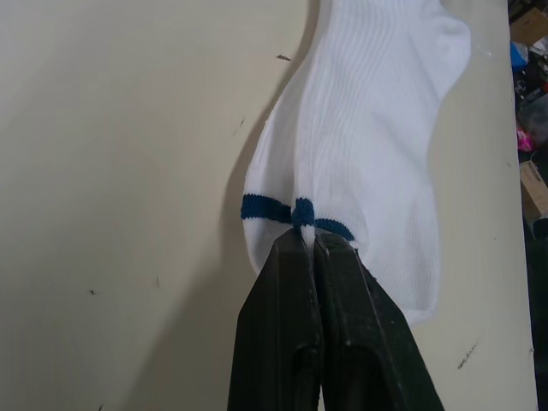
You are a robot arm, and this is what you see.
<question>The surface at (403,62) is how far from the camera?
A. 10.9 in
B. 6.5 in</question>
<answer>B</answer>
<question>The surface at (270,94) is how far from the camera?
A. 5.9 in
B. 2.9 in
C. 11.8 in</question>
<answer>A</answer>
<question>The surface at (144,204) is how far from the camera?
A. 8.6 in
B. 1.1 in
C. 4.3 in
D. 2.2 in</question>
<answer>C</answer>
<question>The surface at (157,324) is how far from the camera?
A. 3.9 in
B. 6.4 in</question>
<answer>A</answer>
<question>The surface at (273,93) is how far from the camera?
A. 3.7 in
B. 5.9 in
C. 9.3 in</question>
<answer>B</answer>
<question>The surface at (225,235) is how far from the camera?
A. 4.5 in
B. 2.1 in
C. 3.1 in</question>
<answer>A</answer>
